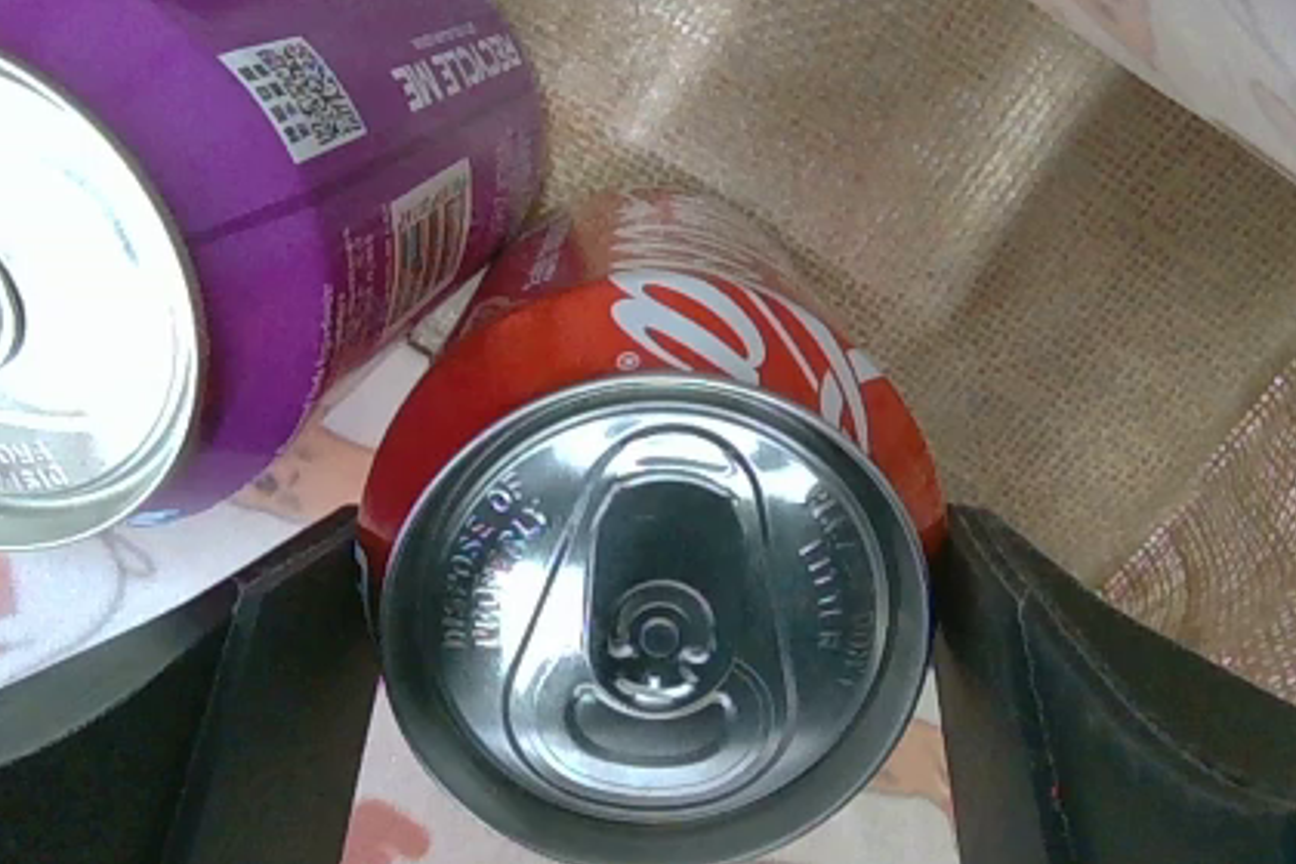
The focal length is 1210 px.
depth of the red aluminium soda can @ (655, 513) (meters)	0.12
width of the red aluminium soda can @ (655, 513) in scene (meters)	0.06
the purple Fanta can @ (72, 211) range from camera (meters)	0.11
